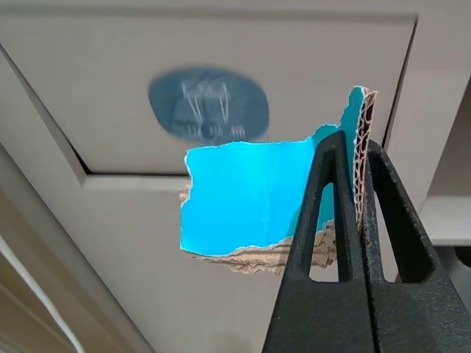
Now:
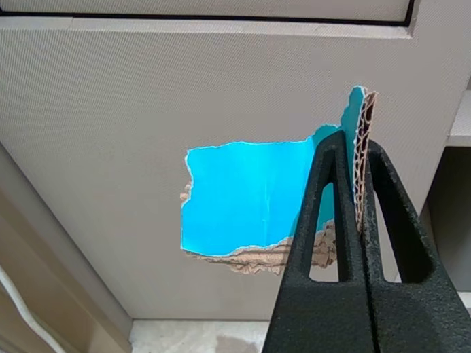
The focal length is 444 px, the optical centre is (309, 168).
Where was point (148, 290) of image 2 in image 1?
[174, 335]
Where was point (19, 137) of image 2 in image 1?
[90, 242]
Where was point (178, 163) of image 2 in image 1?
hidden
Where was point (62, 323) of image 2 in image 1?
out of view
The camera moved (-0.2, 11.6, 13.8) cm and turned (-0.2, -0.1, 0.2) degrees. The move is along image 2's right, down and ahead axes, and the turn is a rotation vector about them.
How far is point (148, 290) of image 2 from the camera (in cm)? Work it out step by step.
Same point in image 1: (174, 335)
Lens distortion: small
Without the rotation = (174, 335) rotated by (0.2, 0.1, -0.2) degrees = (176, 334)
Shift in y = 334 − 290 = 44 px
Pixels from centre = 334 − 168 = 166 px
Depth = (focal length × move down − pixels from centre × move ahead) ÷ shift = (444 × 11.6 − 166 × 13.8) ÷ 44 = (5150.4 − 2290.8) ÷ 44 = 2859.6 ÷ 44 = 65.0 cm
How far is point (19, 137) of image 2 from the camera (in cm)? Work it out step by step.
Same point in image 1: (90, 242)
Lens distortion: small
Without the rotation = (90, 242) rotated by (0.2, 0.1, -0.2) degrees = (91, 241)
Shift in y = 241 − 137 = 104 px
Pixels from centre = 241 − 168 = 73 px
Depth = (focal length × move down − pixels from centre × move ahead) ÷ shift = (444 × 11.6 − 73 × 13.8) ÷ 104 = (5150.4 − 1007.4) ÷ 104 = 4143 ÷ 104 = 39.8 cm
